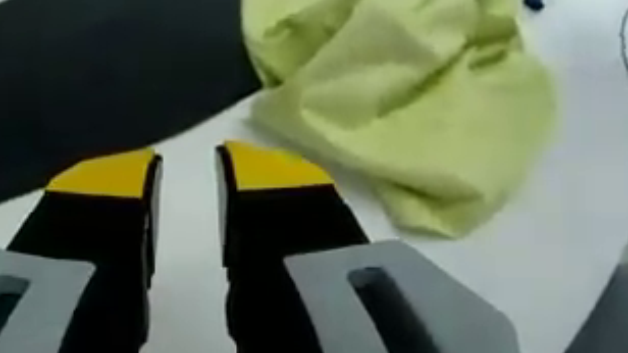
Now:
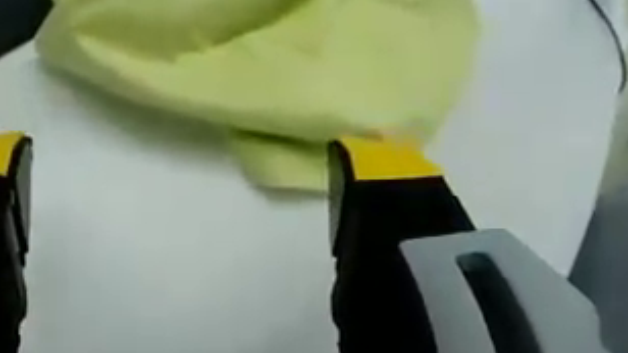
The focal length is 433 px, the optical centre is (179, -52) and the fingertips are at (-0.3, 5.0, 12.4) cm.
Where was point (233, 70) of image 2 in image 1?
[388, 136]
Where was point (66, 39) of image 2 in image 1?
[292, 111]
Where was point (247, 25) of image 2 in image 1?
[400, 102]
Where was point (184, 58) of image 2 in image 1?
[361, 126]
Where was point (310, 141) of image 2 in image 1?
[434, 195]
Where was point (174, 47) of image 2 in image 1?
[357, 119]
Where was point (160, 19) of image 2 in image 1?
[352, 97]
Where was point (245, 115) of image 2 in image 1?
[397, 172]
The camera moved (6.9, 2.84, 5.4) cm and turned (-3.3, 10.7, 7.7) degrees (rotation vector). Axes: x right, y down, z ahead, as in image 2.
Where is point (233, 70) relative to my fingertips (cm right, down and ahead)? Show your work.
In image 1: (388, 136)
Lens distortion: too large to triangulate
Depth ≈ 18.0 cm
Right of the camera = (x - centre x) × depth / focal length = (233 - 179) × 18.0 / 433 = 2.2 cm
Down from the camera = (y - centre y) × depth / focal length = (70 - (-52)) × 18.0 / 433 = 5.1 cm
From the fingertips = (right, down, depth) - fingertips = (2.2, 5.1, 18.0) - (-0.3, 5.0, 12.4) = (2.5, 0.1, 5.6) cm
Between the fingers? no
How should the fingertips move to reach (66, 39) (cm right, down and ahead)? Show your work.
In image 1: (292, 111)
Lens distortion: too large to triangulate
Depth ≈ 15.7 cm
Right of the camera ≈ -4.3 cm
Down from the camera ≈ 3.4 cm
From the fingertips = (right, down, depth) - fingertips = (-4.3, 3.4, 15.7) - (-0.3, 5.0, 12.4) = (-4.0, -1.6, 3.3) cm
Between the fingers? no
